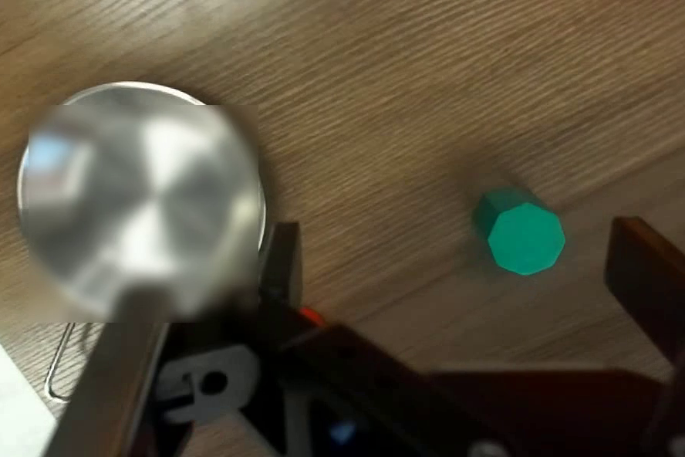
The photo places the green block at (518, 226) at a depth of 0.30 m.
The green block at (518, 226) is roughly 0.04 m across.
